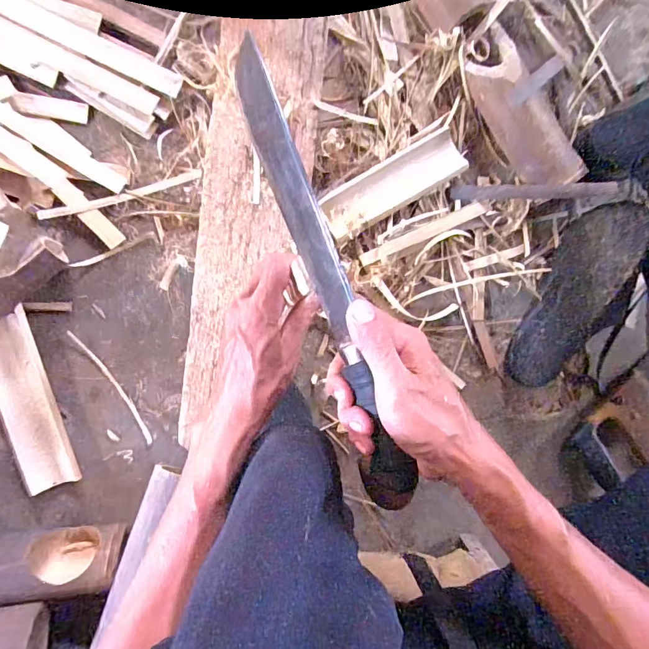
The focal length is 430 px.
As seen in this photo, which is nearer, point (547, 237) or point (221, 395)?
point (221, 395)

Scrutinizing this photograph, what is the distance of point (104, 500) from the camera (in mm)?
524

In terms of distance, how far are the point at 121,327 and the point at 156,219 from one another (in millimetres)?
137

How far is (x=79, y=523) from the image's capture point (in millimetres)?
521

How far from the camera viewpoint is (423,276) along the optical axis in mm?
557

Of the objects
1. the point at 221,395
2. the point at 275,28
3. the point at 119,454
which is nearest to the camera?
the point at 221,395

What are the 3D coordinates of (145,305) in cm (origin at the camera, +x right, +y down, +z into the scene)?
(-21.7, -2.3, 52.4)

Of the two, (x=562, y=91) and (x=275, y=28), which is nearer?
(x=275, y=28)

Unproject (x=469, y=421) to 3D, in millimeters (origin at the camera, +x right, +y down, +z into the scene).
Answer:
(89, 60, 266)

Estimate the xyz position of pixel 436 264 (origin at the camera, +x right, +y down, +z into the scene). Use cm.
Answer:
(14.2, -7.7, 55.4)

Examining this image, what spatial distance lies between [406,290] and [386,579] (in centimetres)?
33.1

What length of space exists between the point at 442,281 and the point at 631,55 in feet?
1.324

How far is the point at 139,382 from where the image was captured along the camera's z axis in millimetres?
527

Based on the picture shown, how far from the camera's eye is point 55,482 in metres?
0.511

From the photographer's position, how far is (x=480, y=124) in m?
0.554

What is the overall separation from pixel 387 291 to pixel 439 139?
0.197m

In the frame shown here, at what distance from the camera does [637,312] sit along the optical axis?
0.557 meters

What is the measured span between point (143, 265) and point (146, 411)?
177 mm

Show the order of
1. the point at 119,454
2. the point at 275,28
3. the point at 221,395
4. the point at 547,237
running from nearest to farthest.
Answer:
the point at 221,395 → the point at 275,28 → the point at 119,454 → the point at 547,237

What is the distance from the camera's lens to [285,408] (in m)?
0.335

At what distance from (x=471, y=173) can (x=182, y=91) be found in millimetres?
365

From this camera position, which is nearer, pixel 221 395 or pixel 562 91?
pixel 221 395

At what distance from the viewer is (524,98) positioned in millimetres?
508
